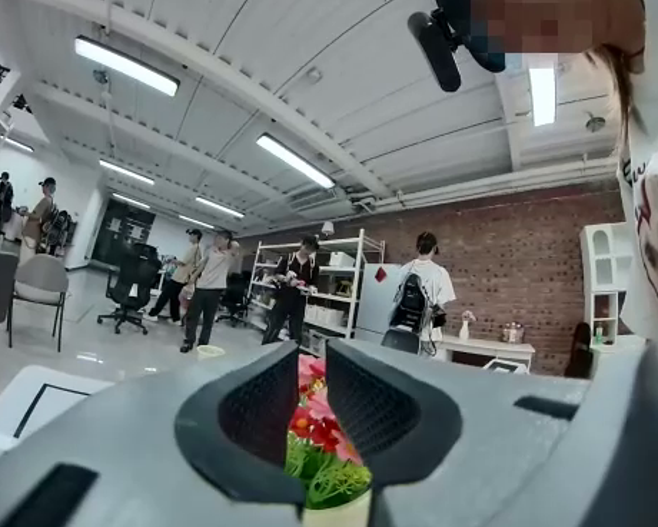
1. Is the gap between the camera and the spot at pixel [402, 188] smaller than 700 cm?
Yes.
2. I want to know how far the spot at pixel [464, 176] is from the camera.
280 cm.
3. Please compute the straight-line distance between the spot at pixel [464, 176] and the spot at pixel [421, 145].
98 cm.
